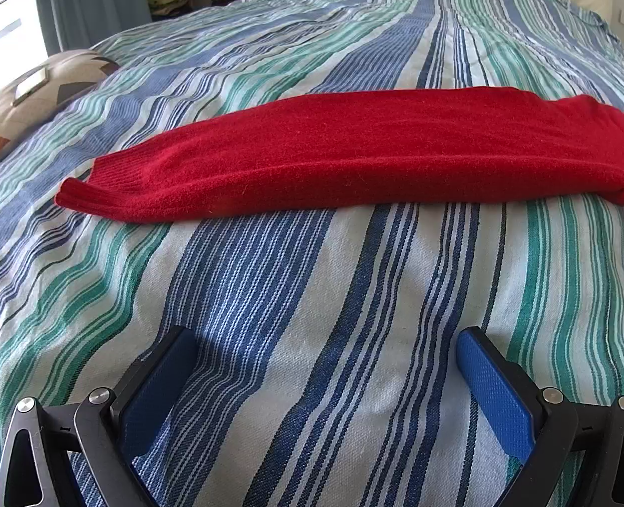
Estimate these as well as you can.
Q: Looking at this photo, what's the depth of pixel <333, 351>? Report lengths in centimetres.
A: ~8.8 centimetres
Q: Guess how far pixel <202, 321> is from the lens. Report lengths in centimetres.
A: ~10.1 centimetres
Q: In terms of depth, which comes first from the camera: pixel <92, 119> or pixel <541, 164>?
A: Pixel <541, 164>
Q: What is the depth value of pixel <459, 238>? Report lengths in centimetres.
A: ~10.6 centimetres
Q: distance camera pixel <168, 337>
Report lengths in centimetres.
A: ~8.9 centimetres
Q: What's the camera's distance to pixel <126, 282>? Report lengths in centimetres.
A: ~11.0 centimetres
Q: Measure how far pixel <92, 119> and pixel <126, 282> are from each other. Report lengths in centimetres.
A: ~23.9 centimetres
